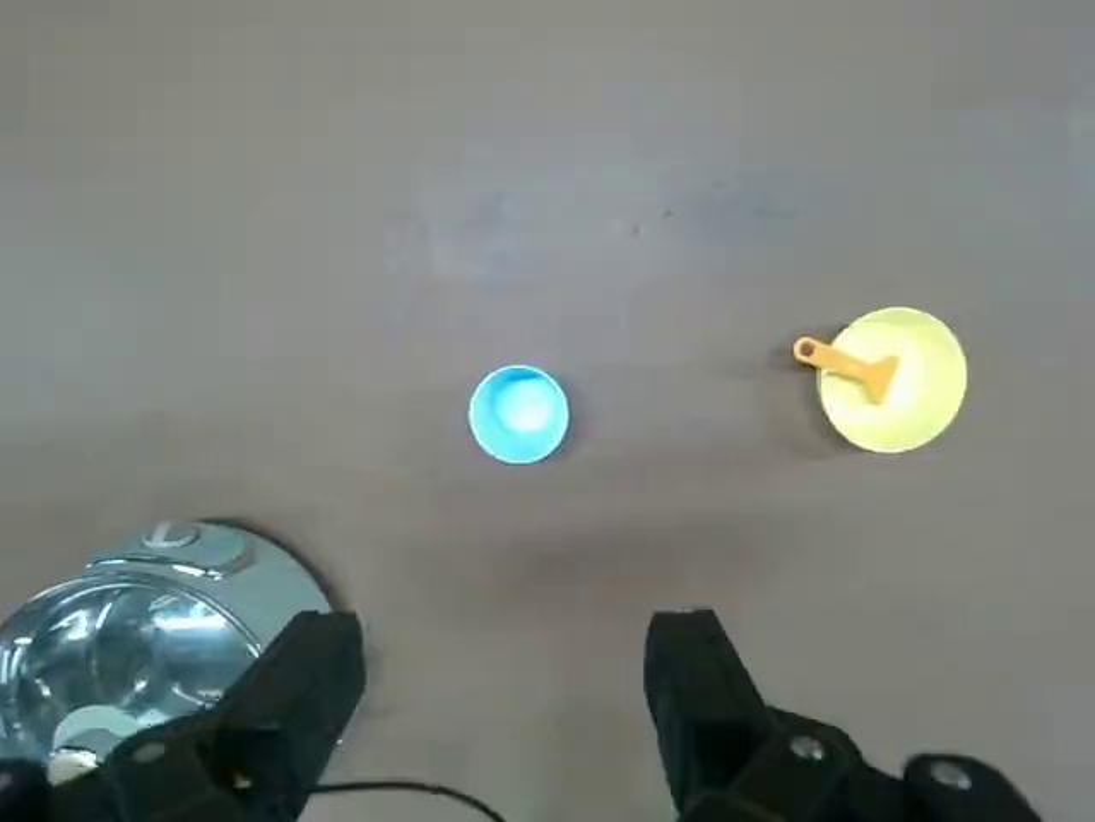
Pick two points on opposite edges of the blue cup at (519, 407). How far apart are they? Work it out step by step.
Real size ≈ 8.1 cm
Edges: (519, 365), (519, 463)
Size in pixels = 463 - 365 = 98 px
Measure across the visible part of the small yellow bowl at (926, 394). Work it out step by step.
Real size ≈ 11.5 cm
Edges: (832, 421), (955, 339)
Size in pixels = sqrt((955 - 832)^2 + (421 - 339)^2) = 148 px
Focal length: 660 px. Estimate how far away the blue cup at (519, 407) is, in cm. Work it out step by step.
Depth = focal length * real size / size in pixels = 660 * 8.1 / 98 = 54.6 cm
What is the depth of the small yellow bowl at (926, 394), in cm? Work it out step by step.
Depth = focal length * real size / size in pixels = 660 * 11.5 / 148 = 51.3 cm
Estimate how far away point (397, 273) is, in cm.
58.0
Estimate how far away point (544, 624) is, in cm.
62.1
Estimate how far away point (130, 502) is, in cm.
61.6
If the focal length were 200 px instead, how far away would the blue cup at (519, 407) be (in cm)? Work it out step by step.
Depth = focal length * real size / size in pixels = 200 * 8.1 / 98 = 16.5 cm
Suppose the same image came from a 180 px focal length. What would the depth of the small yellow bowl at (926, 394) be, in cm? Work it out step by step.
Depth = focal length * real size / size in pixels = 180 * 11.5 / 148 = 14.0 cm
